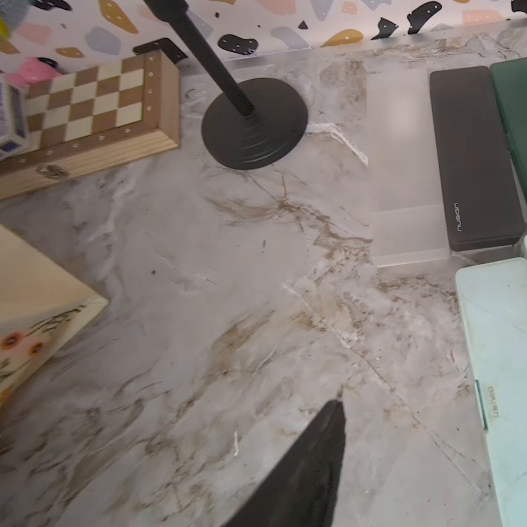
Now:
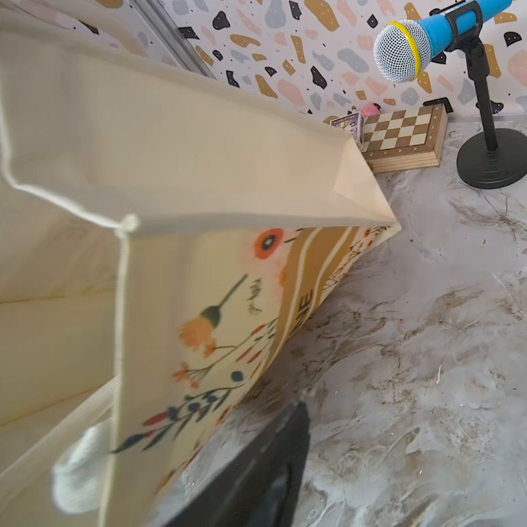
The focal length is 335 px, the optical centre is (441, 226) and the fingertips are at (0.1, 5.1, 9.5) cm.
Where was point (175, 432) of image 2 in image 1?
out of view
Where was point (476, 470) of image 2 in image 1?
out of view
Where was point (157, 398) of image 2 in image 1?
out of view
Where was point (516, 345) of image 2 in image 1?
[325, 364]
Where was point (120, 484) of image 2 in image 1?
out of view
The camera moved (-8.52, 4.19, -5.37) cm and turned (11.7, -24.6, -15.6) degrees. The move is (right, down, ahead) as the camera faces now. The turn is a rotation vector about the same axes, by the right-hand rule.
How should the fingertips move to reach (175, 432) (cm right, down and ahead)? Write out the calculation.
Match in image 1: out of view, so can't triangulate
Estimated depth ≈ 17.4 cm
Right of the camera ≈ -13.9 cm
Down from the camera ≈ 10.0 cm
Offset = (right, down, depth) - fingertips = (-13.9, 10.0, 17.4) - (0.1, 5.1, 9.5) = (-14.0, 4.9, 7.9) cm
Between the fingers? no
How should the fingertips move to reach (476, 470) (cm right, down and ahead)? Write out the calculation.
Match in image 1: out of view, so can't triangulate
Estimated depth ≈ 27.6 cm
Right of the camera ≈ 2.9 cm
Down from the camera ≈ 18.8 cm
Offset = (right, down, depth) - fingertips = (2.9, 18.8, 27.6) - (0.1, 5.1, 9.5) = (2.8, 13.7, 18.1) cm
Between the fingers? no
